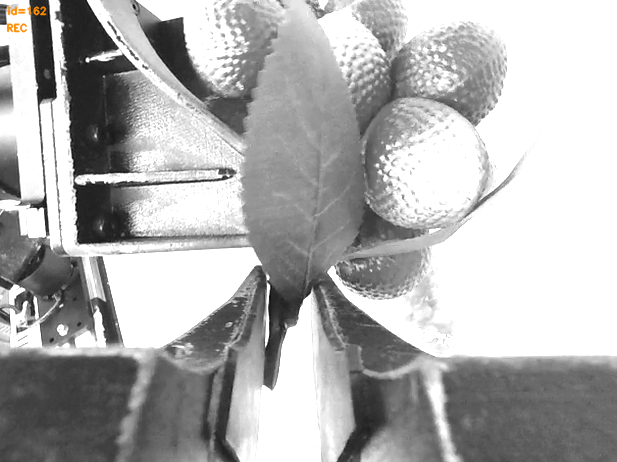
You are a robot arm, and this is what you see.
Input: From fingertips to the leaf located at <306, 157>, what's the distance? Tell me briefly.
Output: Close to 61 mm.
